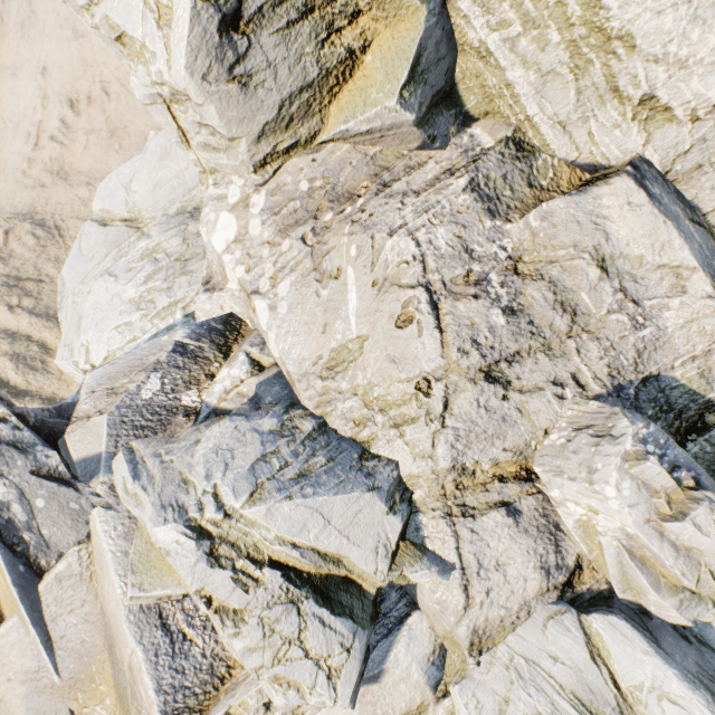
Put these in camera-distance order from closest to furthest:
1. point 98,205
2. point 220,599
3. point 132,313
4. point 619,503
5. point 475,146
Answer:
point 619,503
point 220,599
point 475,146
point 132,313
point 98,205

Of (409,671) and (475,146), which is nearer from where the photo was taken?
(409,671)

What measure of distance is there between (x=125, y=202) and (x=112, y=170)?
12.2m

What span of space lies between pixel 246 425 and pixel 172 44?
7.70 m

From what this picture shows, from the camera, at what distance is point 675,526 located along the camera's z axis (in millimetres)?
6082

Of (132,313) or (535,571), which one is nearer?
(535,571)

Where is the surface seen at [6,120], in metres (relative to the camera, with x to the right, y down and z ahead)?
(-29.78, -20.12, 30.30)

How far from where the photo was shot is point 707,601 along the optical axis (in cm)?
673

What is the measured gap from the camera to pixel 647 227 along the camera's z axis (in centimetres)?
743

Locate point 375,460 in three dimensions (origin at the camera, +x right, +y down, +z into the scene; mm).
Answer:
(391, 2192, 7582)

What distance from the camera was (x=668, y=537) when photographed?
6258 mm

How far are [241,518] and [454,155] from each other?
910 cm

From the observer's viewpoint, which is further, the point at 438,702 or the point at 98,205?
the point at 98,205

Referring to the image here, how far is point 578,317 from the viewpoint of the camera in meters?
7.85

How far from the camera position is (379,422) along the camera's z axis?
7797mm

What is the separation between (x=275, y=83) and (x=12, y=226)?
78.7 feet

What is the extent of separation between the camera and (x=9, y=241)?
21.3 m

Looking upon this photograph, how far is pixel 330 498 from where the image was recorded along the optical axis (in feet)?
22.7

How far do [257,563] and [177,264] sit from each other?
10.5 meters

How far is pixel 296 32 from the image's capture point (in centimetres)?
741

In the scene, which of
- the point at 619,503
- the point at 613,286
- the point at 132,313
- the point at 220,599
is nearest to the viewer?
the point at 619,503

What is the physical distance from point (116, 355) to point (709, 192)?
17597mm

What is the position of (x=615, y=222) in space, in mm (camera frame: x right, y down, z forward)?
(5425, -2836, 7531)
